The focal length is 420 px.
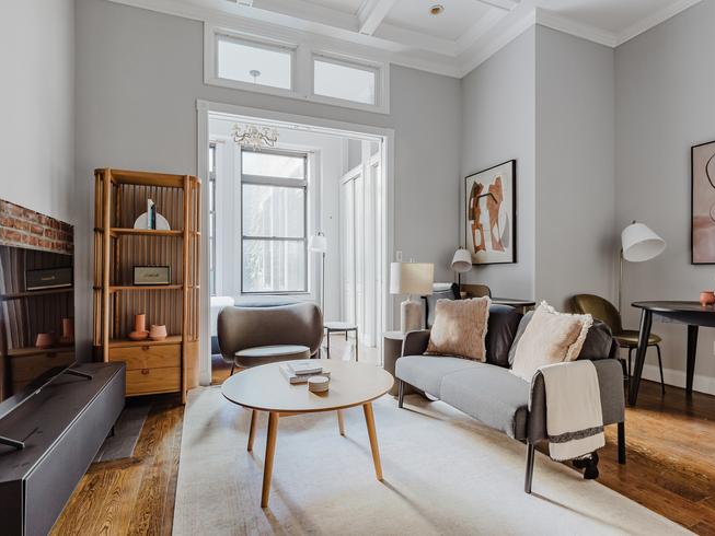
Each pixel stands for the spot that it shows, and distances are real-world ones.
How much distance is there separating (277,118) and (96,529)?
3.41 metres

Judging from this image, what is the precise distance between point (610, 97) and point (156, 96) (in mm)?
4330

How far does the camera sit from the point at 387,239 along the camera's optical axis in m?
4.47

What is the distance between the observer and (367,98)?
4503mm

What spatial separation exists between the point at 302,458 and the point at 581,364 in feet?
5.02

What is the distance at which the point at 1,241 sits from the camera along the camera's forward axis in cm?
211

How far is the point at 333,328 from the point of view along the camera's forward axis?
4.55 m

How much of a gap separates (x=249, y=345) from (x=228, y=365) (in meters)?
0.76

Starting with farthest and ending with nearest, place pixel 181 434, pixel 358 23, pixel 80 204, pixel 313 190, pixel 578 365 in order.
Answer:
pixel 313 190 > pixel 358 23 > pixel 80 204 > pixel 181 434 > pixel 578 365

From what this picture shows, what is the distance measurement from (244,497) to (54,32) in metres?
3.28

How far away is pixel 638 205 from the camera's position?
13.1 feet

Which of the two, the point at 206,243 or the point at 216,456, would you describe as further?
the point at 206,243

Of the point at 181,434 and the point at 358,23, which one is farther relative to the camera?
the point at 358,23

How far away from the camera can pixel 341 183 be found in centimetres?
675

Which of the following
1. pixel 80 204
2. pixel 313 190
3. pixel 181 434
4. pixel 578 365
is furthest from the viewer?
pixel 313 190

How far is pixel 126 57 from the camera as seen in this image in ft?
11.5

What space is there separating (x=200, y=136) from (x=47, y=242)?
1543 millimetres

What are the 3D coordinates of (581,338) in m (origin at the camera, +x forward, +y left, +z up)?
(2.22, -1.18, -0.37)

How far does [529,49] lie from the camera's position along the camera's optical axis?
12.9 ft

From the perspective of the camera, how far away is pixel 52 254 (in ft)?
6.92

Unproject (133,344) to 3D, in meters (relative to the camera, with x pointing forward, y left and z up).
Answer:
(3.05, 1.66, -0.56)

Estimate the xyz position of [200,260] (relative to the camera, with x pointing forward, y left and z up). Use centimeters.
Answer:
(371, 140, 6)

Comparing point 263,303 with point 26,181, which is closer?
point 26,181
